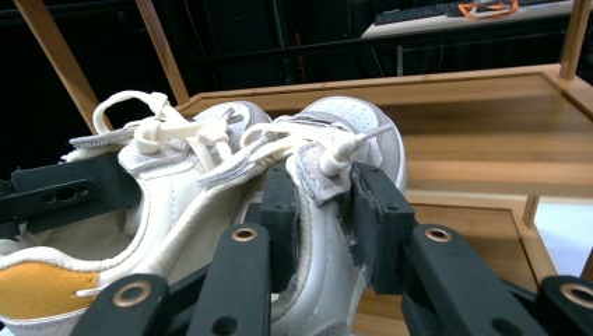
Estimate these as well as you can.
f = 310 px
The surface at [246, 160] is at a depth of 12.6 cm.
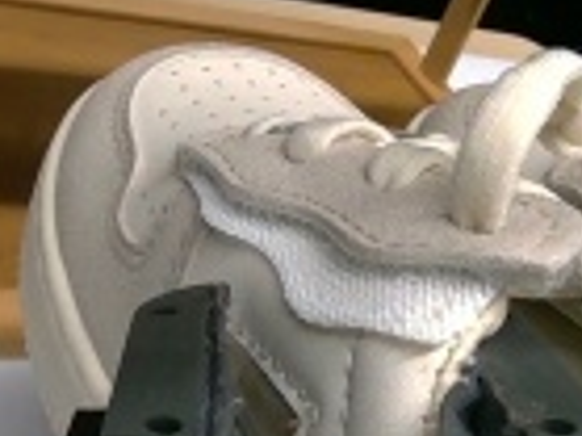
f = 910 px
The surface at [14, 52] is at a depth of 38.0 cm.
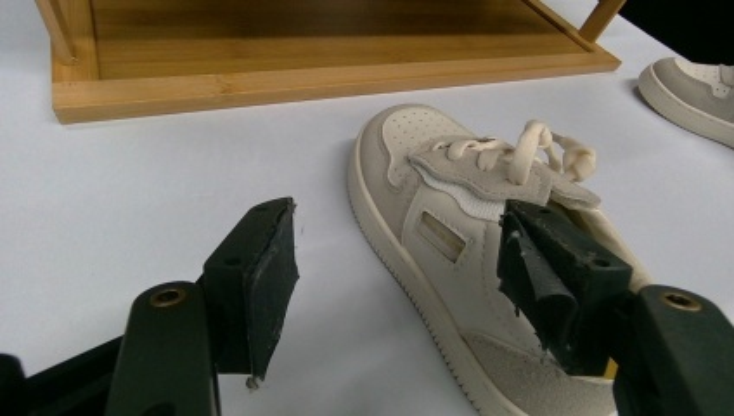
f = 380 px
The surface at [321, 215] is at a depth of 18.5 cm.
